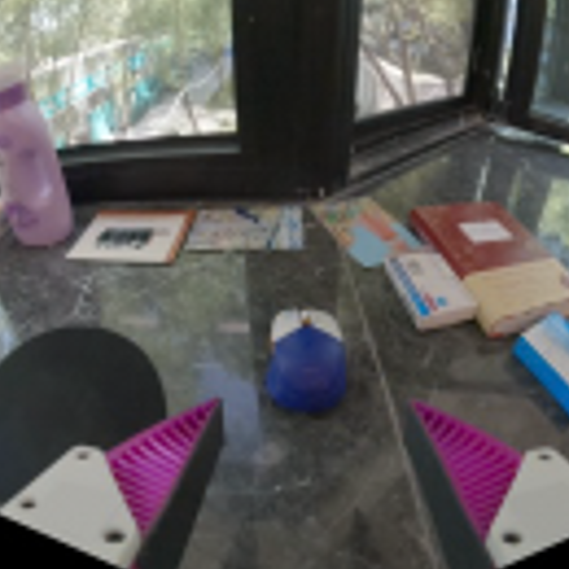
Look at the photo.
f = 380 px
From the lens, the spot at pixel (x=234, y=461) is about 10.5 in away.
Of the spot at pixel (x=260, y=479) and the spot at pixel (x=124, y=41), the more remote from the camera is the spot at pixel (x=124, y=41).
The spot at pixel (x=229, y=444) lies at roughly 11.0 in from the camera.
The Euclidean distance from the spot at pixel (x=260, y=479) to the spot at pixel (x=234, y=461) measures 1.0 in.
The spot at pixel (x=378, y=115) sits 25.7 in from the camera.
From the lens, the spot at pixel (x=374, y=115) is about 25.5 in away.
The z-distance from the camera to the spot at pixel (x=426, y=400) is 11.9 in.
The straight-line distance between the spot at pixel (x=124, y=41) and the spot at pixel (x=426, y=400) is 22.9 in.
